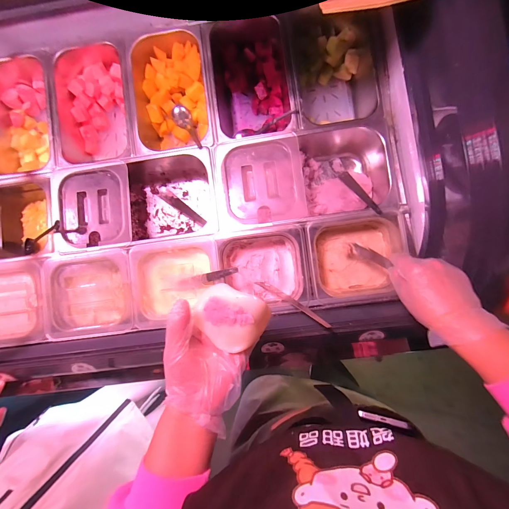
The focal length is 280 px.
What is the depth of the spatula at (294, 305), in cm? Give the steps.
Endpoints: (258, 281), (331, 327)
Physical size ≈ 15.5 cm
Size in pixels = sqrt((331 - 258)^2 + (327 - 281)^2) = 86 px
Distance from the camera = focal length * physical size / size in pixels = 280 * 15.5 / 86 = 50.5 cm
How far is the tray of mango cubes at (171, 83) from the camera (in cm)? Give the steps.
Endpoints: (162, 33), (176, 148)
Physical size ≈ 25.3 cm
Size in pixels = sqrt((176 - 162)^2 + (148 - 33)^2) = 116 px
Distance from the camera = focal length * physical size / size in pixels = 280 * 25.3 / 116 = 61.1 cm
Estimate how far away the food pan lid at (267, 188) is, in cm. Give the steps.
Endpoints: (253, 137), (265, 224)
Physical size ≈ 16.7 cm
Size in pixels = sqrt((265 - 253)^2 + (224 - 137)^2) = 88 px
Distance from the camera = focal length * physical size / size in pixels = 280 * 16.7 / 88 = 53.1 cm
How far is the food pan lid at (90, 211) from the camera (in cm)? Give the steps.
Endpoints: (97, 168), (97, 245)
Physical size ≈ 15.6 cm
Size in pixels = 245 - 168 = 77 px
Distance from the camera = focal length * physical size / size in pixels = 280 * 15.6 / 77 = 56.7 cm
